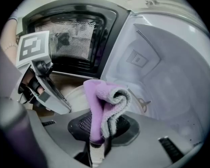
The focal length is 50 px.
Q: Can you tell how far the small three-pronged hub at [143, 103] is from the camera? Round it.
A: 7 in, roughly.
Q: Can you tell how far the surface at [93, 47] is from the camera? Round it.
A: 5 in, roughly.
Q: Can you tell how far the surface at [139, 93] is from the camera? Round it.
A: 8 in, roughly.
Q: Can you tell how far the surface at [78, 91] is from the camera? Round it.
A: 5 in, roughly.
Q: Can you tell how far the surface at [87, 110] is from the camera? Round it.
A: 3 in, roughly.
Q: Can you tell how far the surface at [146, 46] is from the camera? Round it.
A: 5 in, roughly.
